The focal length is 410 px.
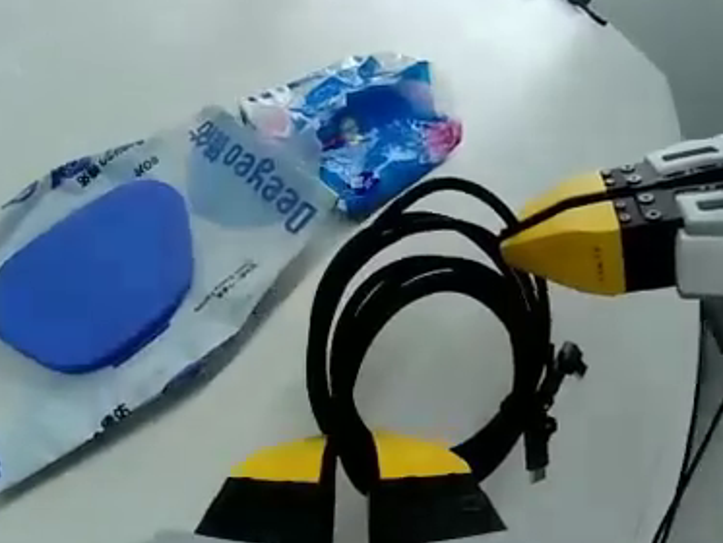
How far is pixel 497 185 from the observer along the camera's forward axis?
0.943 ft

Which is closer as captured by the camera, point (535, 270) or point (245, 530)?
point (245, 530)

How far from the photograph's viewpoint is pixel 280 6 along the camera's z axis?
1.042 ft

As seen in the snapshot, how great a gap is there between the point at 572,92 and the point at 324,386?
0.53 metres

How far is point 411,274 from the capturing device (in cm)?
13.9

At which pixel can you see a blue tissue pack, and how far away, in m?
(357, 127), 0.244 m

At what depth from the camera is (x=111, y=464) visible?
12.7 centimetres

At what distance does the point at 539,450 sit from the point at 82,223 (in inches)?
8.61

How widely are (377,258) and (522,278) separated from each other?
0.09 meters

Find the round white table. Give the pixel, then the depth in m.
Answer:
(163, 6), 0.268 m

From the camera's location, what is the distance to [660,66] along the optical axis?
4.362 feet

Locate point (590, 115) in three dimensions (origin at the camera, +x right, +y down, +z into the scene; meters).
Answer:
(0.300, -0.200, 0.445)

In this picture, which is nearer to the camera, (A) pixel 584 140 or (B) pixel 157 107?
(B) pixel 157 107

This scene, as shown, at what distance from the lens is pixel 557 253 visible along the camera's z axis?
127mm

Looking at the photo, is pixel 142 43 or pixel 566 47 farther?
pixel 566 47

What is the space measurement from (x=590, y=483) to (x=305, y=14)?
1.419ft

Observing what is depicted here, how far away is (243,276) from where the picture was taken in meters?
0.17

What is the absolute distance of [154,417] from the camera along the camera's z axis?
0.14 meters

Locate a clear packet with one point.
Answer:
(90,289)

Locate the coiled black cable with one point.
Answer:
(429, 328)

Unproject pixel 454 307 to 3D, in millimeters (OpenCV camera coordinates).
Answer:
(51, 20, 220)
